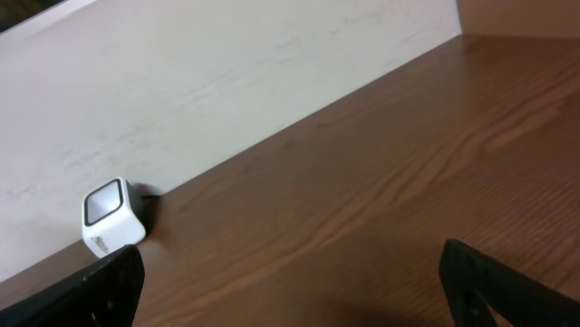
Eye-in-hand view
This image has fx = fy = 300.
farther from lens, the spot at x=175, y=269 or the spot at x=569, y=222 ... the spot at x=175, y=269
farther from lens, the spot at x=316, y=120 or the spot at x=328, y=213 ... the spot at x=316, y=120
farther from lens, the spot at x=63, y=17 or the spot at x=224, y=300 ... the spot at x=63, y=17
